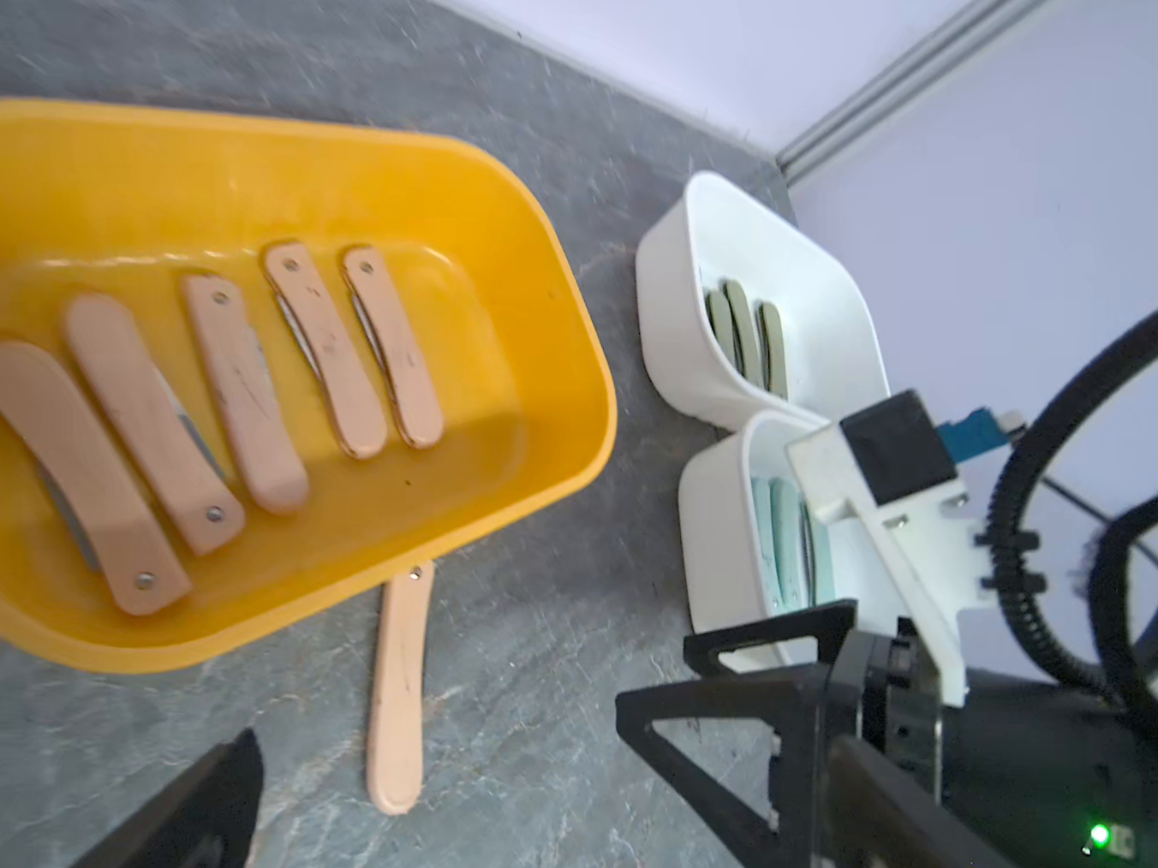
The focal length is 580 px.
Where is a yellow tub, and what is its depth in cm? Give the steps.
Location: (11, 205)
Endpoints: (134, 107), (326, 606)
Apparent span = sqrt((326 - 134)^2 + (606 - 107)^2) = 535 px
Real span ≈ 16.6 cm
Depth = focal length * real span / apparent span = 580 * 16.6 / 535 = 18.0 cm
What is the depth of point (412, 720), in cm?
24.5
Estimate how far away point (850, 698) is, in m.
0.154
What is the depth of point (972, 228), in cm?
57.8
